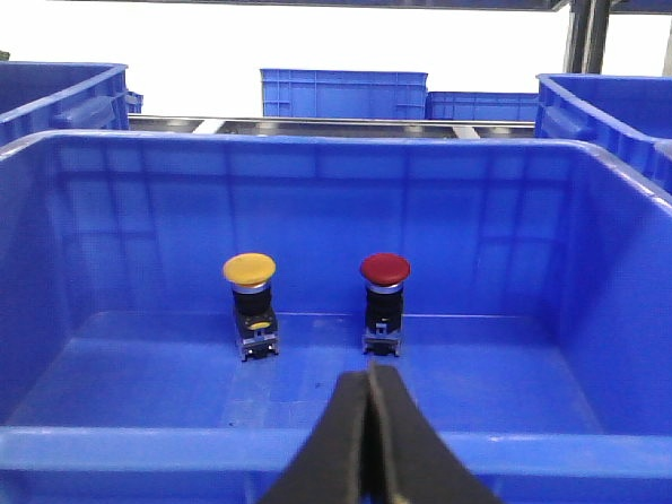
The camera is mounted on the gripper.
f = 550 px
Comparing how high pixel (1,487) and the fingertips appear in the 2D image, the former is lower.
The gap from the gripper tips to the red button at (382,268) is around 29 cm.
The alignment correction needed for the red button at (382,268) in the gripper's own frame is 2 cm right and 8 cm down.
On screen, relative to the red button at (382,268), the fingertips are lower.
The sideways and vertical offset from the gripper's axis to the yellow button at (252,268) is 8 cm left and 7 cm down.
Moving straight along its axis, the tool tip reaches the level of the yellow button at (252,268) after 27 cm.
